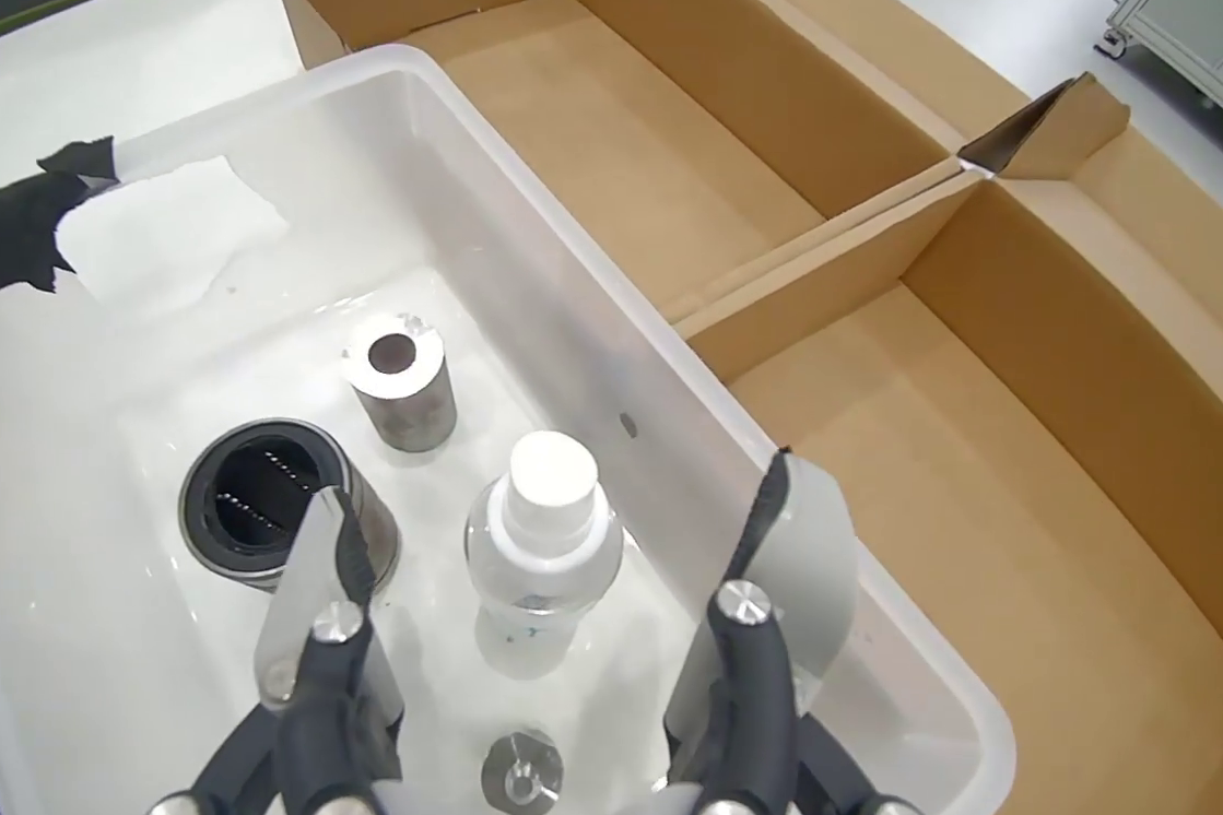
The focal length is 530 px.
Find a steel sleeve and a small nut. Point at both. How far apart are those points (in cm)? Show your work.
Steel sleeve: at (402, 390), depth ≈ 19.1 cm
Small nut: at (522, 775), depth ≈ 19.2 cm
Gap across the image ≈ 14.9 cm
Depth gap = 19.2 - 19.1 = 0.1 cm
Distance = √(gap across the image² + depth gap²) = √(14.9² + 0.1²) = 14.9 cm
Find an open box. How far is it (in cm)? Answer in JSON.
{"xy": [969, 535], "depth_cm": 23.2}
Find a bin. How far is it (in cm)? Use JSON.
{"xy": [642, 408], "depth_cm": 17.2}
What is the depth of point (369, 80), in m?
0.18
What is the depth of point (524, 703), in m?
0.20
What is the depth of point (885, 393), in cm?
25.5
